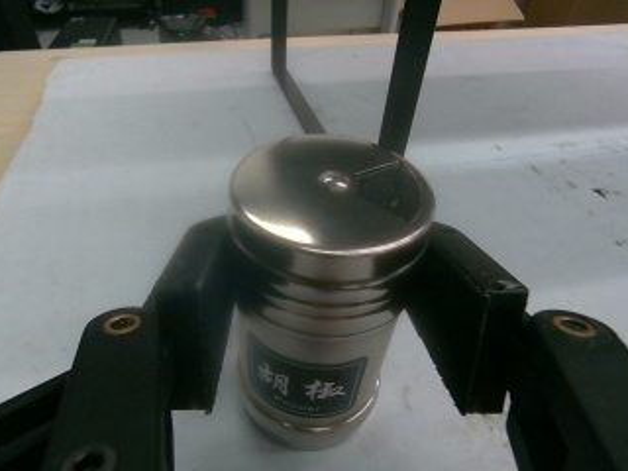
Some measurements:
viewer distance to the steel pepper shaker located at [324, 295] ... 7.0 centimeters.
depth to the spot at pixel [265, 287] ... 7.4 centimeters.
the spot at pixel [285, 26] camera depth ... 31.4 centimeters.
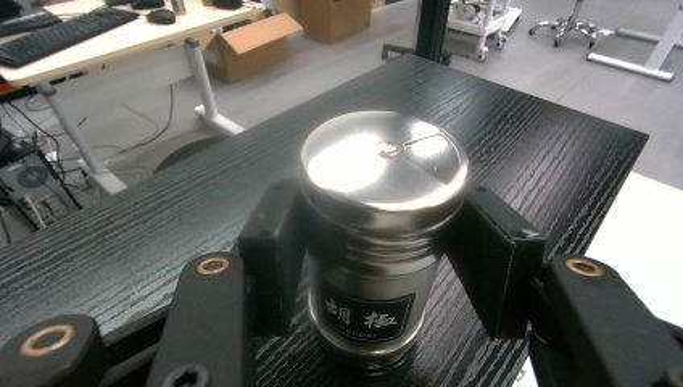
viewer distance to the shaker located at [379, 200] ... 6.6 centimeters.
depth to the spot at pixel [276, 58] ... 234.9 centimeters.
the spot at pixel [461, 247] camera depth ... 9.0 centimeters.
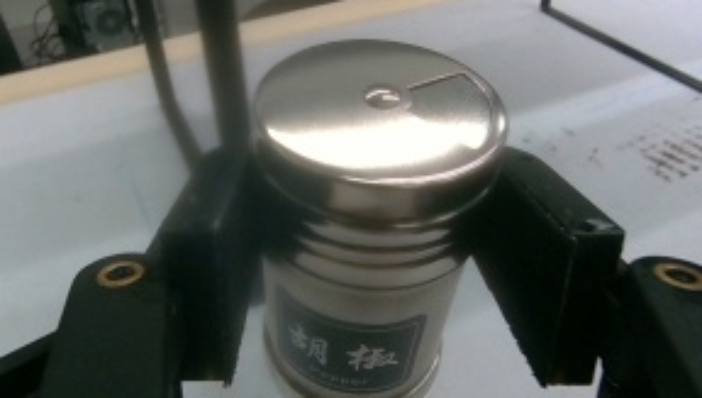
viewer distance to the steel shaker jar located at [371, 225] ... 7.1 centimeters.
depth to the spot at pixel [615, 108] ... 38.1 centimeters.
the spot at pixel [8, 321] camera depth ... 24.2 centimeters.
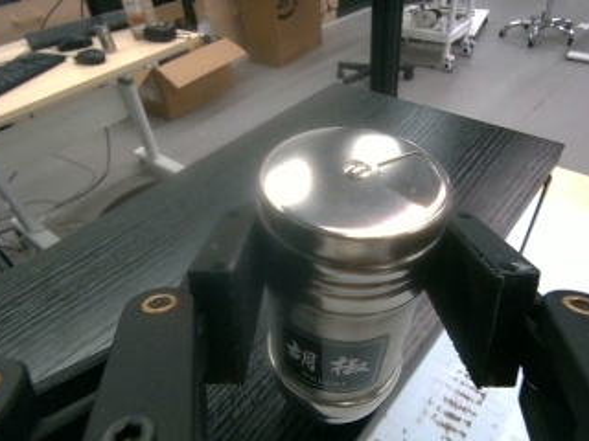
viewer distance to the spot at pixel [538, 351] ... 6.7 centimeters.
depth to the dark label located at [334, 359] ... 8.6 centimeters.
the steel shaker located at [350, 276] camera depth ... 7.1 centimeters.
